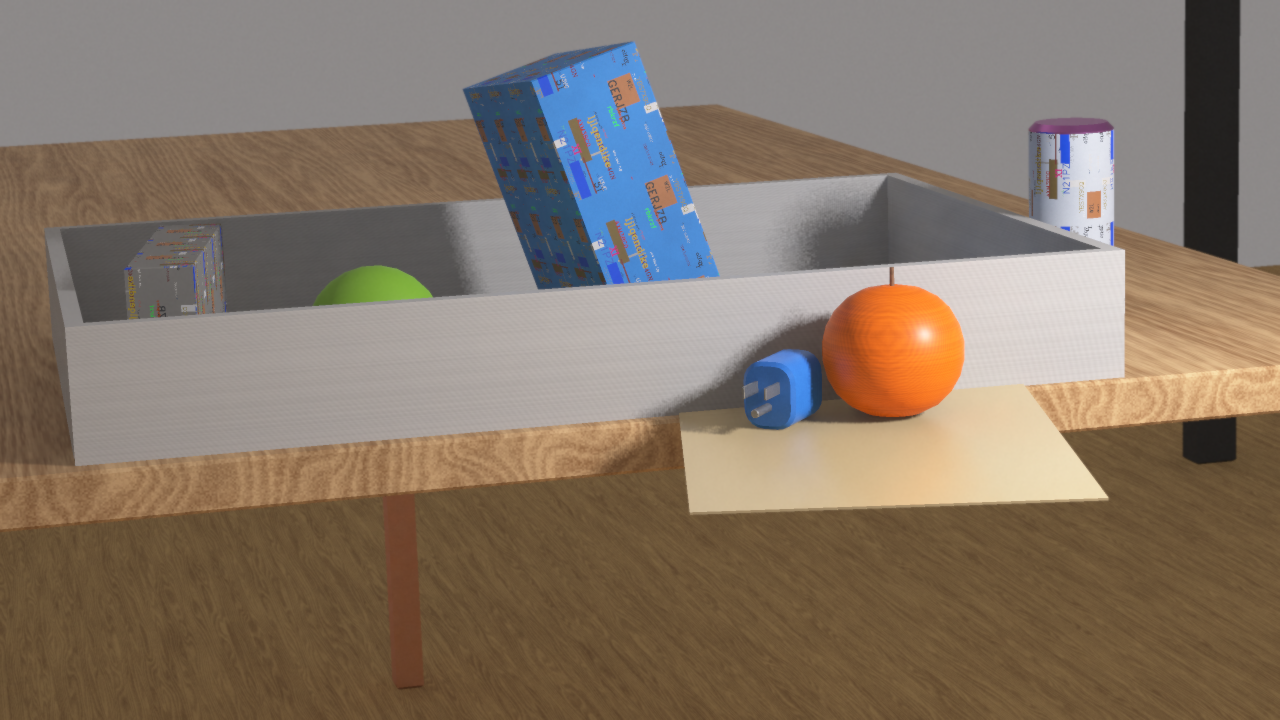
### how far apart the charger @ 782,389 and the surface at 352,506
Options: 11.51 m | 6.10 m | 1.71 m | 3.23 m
3.23 m

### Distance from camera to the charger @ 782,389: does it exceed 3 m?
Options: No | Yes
No

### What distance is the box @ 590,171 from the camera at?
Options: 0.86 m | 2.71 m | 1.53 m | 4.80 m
1.53 m

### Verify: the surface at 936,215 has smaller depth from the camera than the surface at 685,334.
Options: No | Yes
No

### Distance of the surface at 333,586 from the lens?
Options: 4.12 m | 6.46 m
4.12 m

